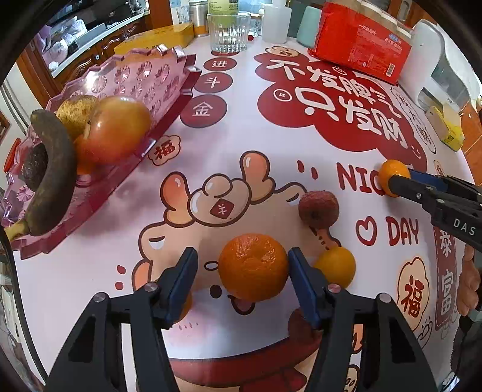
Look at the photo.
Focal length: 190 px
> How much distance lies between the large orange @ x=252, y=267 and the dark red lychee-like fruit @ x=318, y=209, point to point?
Looks like 66 mm.
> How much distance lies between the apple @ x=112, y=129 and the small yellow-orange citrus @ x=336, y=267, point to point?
Looks like 191 mm.
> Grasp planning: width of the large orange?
Maybe 42 mm.
